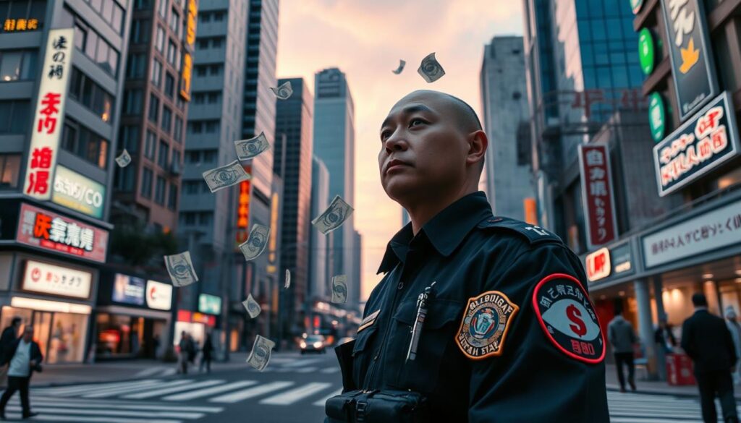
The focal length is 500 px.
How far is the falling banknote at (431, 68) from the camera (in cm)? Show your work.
Edges: (423, 57), (436, 81)
True size ≈ 14.2 cm
Apparent size = √((436 − 423)² + (81 − 57)²) = 27 px
Distance from the camera = focal length × true size / apparent size = 500 × 14.2 / 27 = 263.0 cm
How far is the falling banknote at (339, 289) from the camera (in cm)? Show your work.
Edges: (339, 274), (339, 304)
True size ≈ 16.8 cm
Apparent size = 304 − 274 = 30 px
Distance from the camera = focal length × true size / apparent size = 500 × 16.8 / 30 = 280.0 cm
